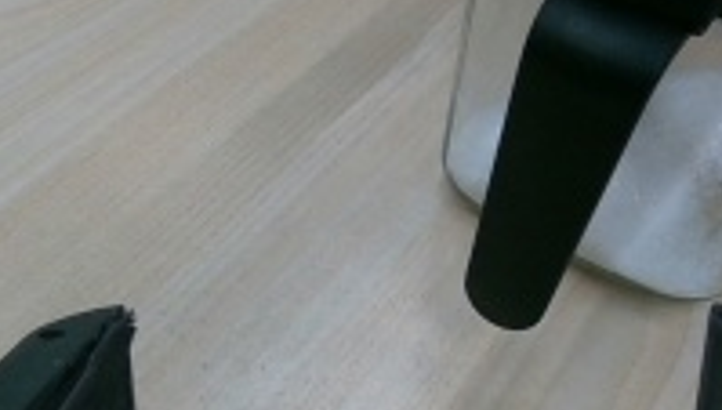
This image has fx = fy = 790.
Of point (607, 375) and point (201, 56), the camera is farther from point (201, 56).
In this image, the depth of point (604, 175) is roughly 11.5 cm.
Between point (556, 273) and point (575, 328), the one lying at greater depth is point (575, 328).
Of point (117, 139) and point (78, 339), the one nearer the lens is point (78, 339).
